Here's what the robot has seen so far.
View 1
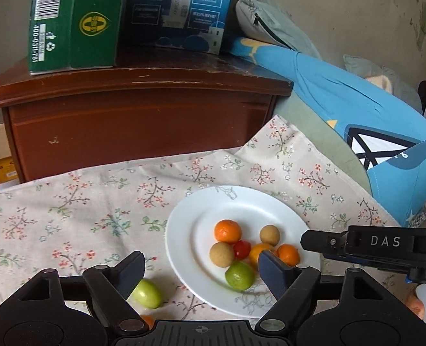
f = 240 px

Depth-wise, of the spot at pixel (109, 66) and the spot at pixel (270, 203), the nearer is the spot at pixel (109, 66).
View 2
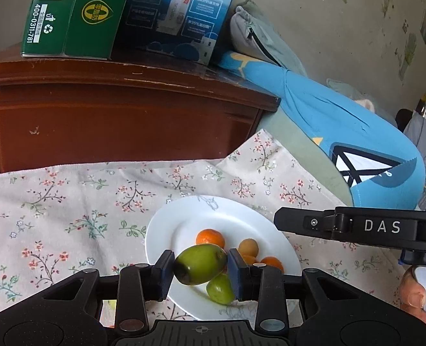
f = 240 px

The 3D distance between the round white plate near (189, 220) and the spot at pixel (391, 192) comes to 28.8 centimeters.
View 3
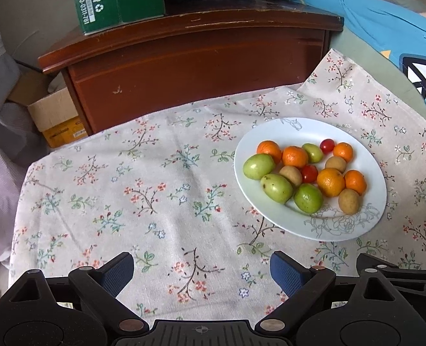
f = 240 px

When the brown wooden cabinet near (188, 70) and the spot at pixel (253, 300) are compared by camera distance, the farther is the brown wooden cabinet near (188, 70).
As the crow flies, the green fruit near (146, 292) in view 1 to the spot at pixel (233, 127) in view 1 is 31.9 centimeters.
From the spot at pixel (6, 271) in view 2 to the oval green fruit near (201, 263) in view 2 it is 20.3 centimeters.
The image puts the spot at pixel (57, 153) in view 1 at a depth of 29.7 centimeters.
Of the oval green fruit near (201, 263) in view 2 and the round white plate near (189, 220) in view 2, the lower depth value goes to the oval green fruit.
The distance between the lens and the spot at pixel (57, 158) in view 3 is 33.2 centimeters.
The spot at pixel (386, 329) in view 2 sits 4.5 centimeters from the camera.
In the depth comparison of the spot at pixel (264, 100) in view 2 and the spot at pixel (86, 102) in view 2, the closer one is the spot at pixel (86, 102) in view 2.
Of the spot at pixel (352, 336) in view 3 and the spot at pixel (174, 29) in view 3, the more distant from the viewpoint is the spot at pixel (174, 29) in view 3.
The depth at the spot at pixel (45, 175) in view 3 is 31.2 centimeters.
